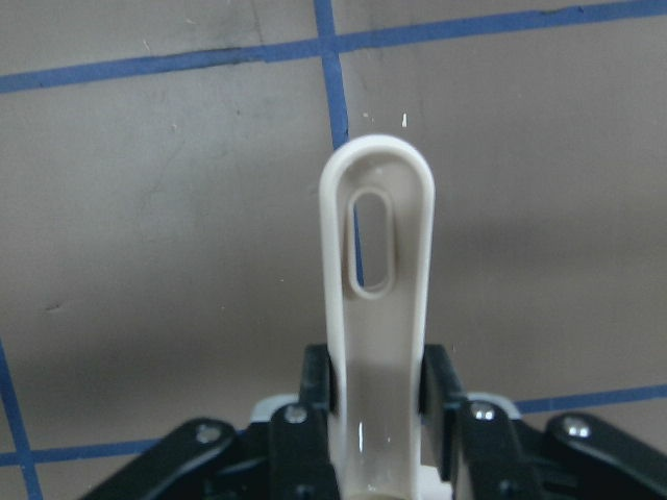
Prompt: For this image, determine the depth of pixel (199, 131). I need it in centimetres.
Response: 28.9 centimetres.

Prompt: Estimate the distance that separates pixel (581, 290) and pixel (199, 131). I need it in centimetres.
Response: 25.4 centimetres.

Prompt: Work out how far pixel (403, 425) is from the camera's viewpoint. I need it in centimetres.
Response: 16.6 centimetres.

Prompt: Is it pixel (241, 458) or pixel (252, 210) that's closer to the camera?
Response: Pixel (241, 458).

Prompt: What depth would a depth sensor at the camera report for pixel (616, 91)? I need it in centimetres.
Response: 28.5 centimetres.

